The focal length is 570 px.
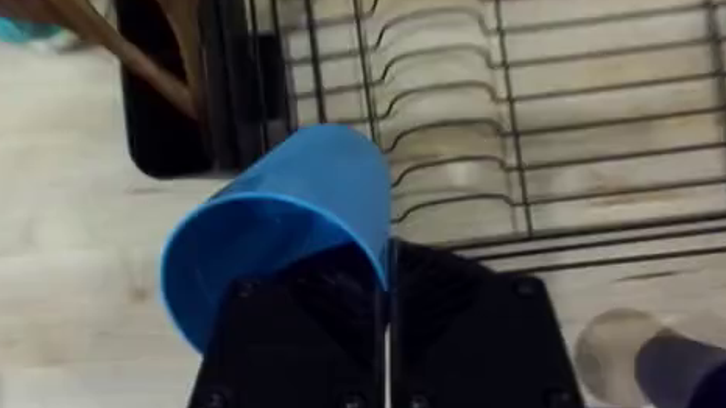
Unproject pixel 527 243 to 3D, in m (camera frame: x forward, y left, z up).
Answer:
(0.448, -0.130, -0.032)

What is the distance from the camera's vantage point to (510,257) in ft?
1.475

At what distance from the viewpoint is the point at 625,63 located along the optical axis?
0.446 metres

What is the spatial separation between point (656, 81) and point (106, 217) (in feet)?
1.495

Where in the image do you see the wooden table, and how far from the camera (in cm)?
(0, 243), 48.1 cm

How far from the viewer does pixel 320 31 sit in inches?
18.28

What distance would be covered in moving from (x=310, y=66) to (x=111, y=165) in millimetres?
184

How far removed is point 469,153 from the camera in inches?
17.82

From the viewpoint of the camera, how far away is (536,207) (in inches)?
17.64

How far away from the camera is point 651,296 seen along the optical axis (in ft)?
1.448

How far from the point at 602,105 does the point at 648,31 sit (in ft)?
0.228

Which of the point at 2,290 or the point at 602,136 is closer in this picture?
the point at 602,136

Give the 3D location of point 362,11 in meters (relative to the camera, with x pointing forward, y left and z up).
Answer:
(0.462, 0.000, 0.156)

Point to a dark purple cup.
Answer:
(723, 399)

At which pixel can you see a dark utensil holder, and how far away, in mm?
(158,136), 361 mm

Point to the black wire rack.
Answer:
(560, 86)

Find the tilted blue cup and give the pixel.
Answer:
(282, 243)

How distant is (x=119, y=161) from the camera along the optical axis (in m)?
0.475

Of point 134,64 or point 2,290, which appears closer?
point 134,64

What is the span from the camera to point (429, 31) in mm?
458

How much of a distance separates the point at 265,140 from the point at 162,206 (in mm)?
114
